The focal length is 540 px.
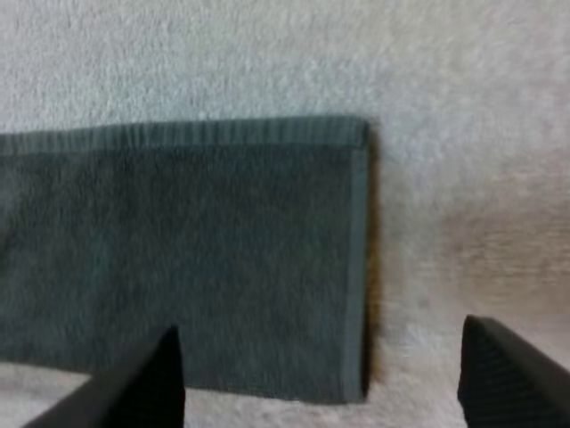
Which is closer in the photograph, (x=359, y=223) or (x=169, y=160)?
(x=359, y=223)

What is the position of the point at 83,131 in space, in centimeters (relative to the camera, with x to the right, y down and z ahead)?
(-12.8, -5.6, 33.5)

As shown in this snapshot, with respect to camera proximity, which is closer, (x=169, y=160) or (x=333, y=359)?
(x=333, y=359)

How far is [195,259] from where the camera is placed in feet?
0.99

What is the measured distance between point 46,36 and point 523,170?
11.70 inches

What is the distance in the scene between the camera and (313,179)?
27.8 centimetres

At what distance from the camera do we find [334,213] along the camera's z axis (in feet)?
0.89

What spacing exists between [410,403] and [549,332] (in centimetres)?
7.0

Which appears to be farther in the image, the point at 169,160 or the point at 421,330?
the point at 169,160

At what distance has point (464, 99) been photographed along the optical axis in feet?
0.83

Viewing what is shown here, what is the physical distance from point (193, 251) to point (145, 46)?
0.412ft

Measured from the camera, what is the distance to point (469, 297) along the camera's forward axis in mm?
247

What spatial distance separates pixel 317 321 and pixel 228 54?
153 mm

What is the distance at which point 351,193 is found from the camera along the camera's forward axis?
0.27 meters

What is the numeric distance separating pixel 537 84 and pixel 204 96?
0.17m

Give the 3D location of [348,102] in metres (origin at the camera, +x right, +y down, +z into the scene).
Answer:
(0.029, -0.060, 0.274)

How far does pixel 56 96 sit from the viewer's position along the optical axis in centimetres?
34.4

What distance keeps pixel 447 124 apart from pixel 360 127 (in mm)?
41

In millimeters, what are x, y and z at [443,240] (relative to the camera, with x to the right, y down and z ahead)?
(71, 8, 253)

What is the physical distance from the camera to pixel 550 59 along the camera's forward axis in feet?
0.80

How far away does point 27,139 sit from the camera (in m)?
0.35
